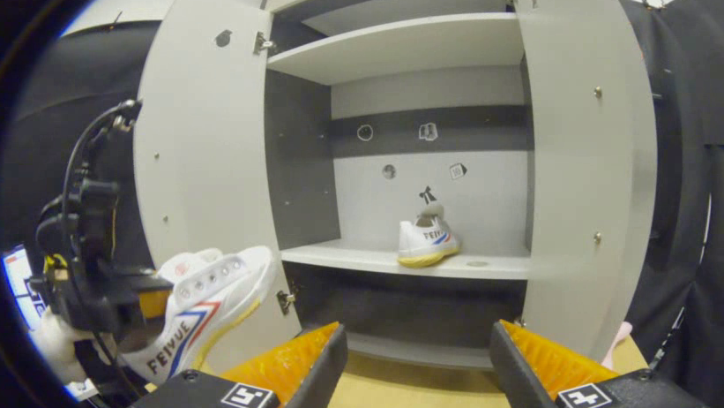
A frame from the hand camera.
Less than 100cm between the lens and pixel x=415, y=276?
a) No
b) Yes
b
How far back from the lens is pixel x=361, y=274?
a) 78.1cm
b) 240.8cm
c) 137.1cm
a
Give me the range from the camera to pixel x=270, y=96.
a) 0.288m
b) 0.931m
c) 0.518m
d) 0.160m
c
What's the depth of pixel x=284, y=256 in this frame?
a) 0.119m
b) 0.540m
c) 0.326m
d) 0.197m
b
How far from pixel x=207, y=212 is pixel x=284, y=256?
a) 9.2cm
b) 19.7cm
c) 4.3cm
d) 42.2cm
b
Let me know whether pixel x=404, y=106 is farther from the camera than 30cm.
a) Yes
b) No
a
